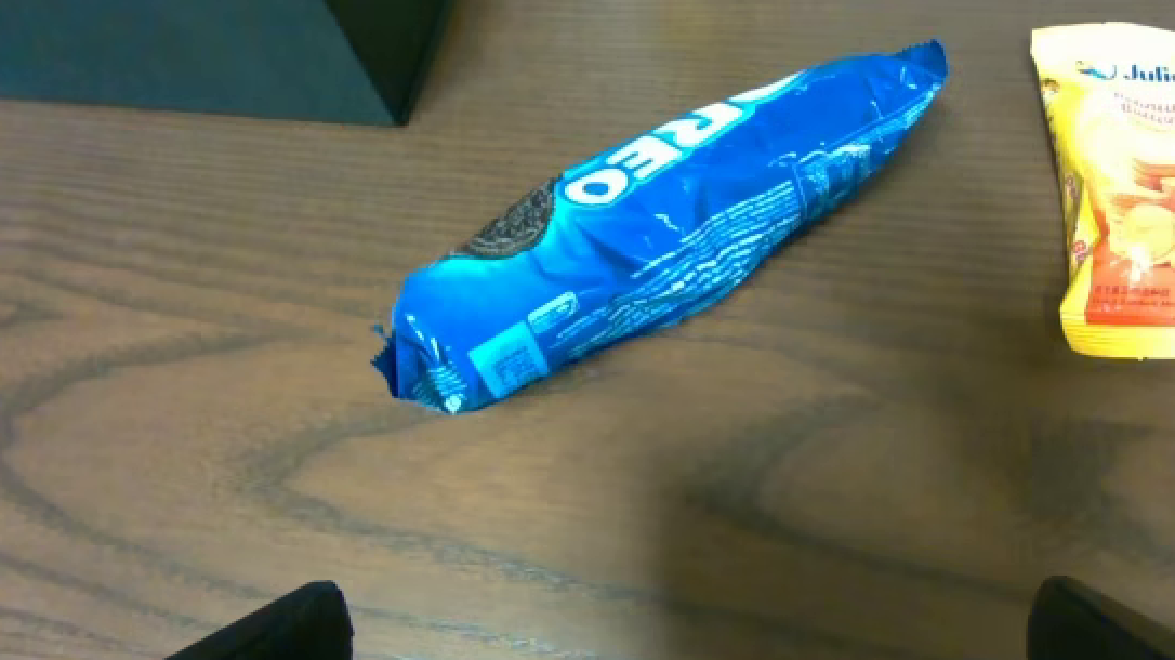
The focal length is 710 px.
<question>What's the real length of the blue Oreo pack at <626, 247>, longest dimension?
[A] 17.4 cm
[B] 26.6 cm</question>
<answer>A</answer>
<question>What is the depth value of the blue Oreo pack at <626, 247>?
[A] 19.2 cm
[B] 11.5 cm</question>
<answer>A</answer>
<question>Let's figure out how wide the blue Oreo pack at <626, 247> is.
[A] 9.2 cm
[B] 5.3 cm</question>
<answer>B</answer>
